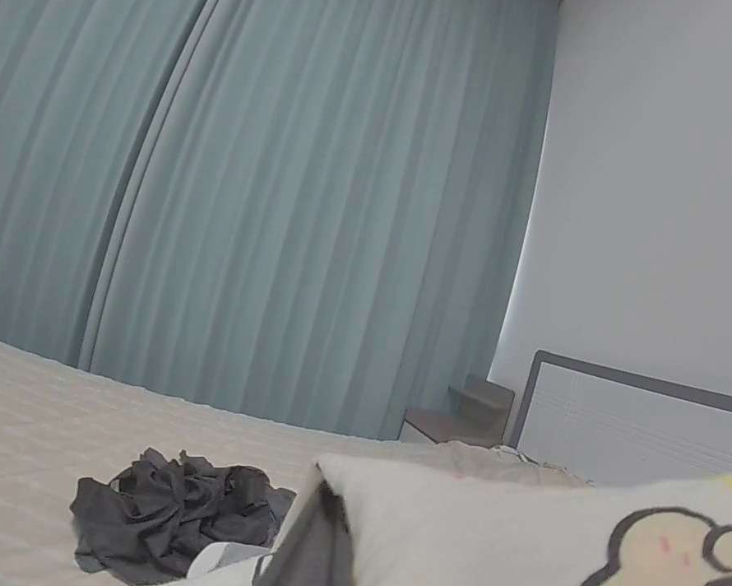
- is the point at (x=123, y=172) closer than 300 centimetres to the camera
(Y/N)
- Y
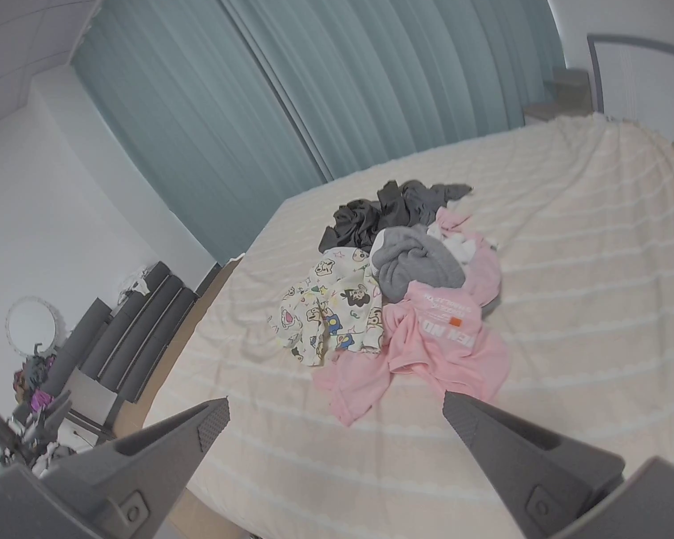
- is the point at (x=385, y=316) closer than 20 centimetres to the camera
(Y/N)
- N
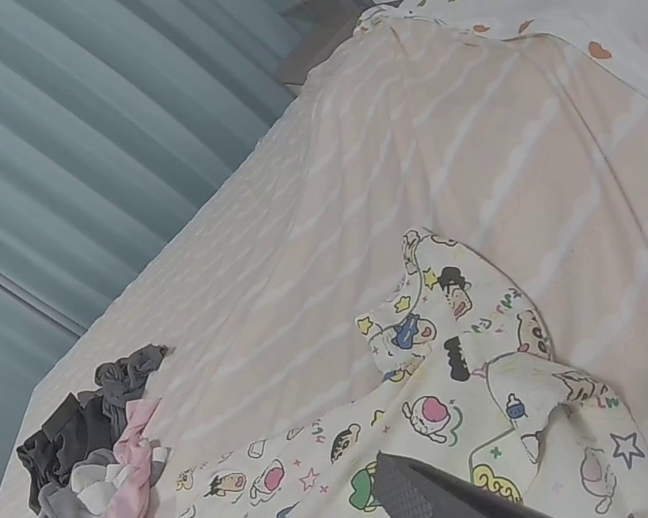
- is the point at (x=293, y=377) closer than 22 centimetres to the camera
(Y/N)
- N
